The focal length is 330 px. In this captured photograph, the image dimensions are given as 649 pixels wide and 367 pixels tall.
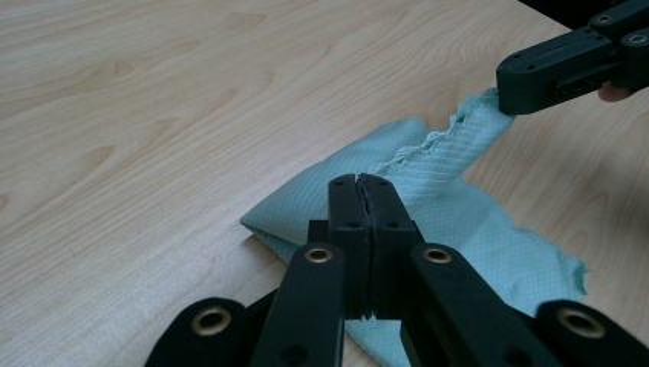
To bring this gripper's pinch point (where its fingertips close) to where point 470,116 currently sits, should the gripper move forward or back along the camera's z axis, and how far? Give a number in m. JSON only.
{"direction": "forward", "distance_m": 0.027}

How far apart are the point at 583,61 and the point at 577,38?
0.043ft

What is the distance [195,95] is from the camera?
0.216 m

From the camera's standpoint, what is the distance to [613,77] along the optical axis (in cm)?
13.1

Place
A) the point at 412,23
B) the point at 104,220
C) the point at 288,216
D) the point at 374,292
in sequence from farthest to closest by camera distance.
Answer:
the point at 412,23 → the point at 104,220 → the point at 288,216 → the point at 374,292

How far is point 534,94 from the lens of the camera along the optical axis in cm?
13.8

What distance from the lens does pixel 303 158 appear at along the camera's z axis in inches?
7.98

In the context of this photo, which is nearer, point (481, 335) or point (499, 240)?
point (481, 335)

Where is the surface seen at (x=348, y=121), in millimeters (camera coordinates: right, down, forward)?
(17, -42, 227)

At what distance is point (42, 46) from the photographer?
0.216 meters

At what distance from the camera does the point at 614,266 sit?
199mm

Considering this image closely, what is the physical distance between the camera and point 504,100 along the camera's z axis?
0.144 m

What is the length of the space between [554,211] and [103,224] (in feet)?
0.864

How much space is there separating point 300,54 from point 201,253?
0.174 meters

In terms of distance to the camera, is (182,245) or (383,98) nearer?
(182,245)

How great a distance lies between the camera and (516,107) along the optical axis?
144 mm

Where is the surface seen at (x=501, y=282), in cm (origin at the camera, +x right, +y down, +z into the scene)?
(9.5, 5.3, 17.6)

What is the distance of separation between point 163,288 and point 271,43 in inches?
7.76

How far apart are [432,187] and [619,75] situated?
0.288ft

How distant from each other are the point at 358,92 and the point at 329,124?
0.044 metres

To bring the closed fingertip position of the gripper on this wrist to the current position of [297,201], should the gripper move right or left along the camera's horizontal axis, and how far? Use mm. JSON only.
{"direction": "left", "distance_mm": 20}

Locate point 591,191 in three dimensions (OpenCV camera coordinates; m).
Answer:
(0.190, 0.006, 0.232)

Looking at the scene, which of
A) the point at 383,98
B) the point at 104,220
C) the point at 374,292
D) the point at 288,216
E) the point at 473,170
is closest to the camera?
the point at 374,292

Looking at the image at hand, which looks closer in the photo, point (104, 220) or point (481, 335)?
point (481, 335)

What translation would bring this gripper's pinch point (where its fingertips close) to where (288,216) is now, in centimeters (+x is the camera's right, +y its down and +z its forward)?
(-2.3, 0.5, 0.7)

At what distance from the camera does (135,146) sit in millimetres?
186

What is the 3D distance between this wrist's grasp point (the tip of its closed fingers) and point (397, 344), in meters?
0.069
